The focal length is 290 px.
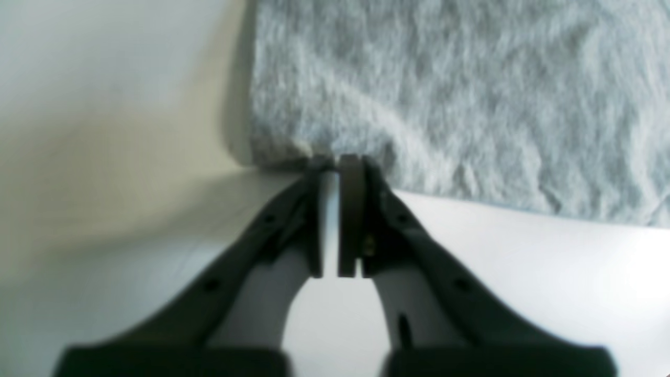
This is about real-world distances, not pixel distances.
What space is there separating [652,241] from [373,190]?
208mm

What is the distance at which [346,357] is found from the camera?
0.122 meters

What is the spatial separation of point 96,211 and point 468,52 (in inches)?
6.93

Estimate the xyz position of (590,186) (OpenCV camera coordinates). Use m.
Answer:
(0.144, -0.003, 0.162)

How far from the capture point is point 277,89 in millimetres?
116

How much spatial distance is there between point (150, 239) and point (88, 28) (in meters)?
0.079

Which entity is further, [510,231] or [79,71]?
[510,231]

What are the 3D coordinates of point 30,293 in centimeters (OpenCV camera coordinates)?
(-10.5, 3.5, 9.4)

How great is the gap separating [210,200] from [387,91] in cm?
9.0

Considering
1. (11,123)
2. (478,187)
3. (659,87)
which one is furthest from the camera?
(659,87)

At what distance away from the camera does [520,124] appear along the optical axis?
151 millimetres

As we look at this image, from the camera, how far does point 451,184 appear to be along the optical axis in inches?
5.47

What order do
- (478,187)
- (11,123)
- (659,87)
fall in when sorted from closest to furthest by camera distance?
(11,123)
(478,187)
(659,87)

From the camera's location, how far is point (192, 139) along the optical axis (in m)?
0.108

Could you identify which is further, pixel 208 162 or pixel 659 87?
pixel 659 87

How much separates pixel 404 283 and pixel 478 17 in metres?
0.146

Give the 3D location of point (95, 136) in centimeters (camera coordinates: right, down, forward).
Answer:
(-8.7, -1.9, 10.0)

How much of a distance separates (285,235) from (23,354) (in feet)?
0.337

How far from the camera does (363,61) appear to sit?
5.04 inches

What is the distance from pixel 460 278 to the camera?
6.3cm

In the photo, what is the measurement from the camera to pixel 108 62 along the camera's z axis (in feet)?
0.334

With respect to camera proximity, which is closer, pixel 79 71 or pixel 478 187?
pixel 79 71

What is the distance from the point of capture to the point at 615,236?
6.65 inches
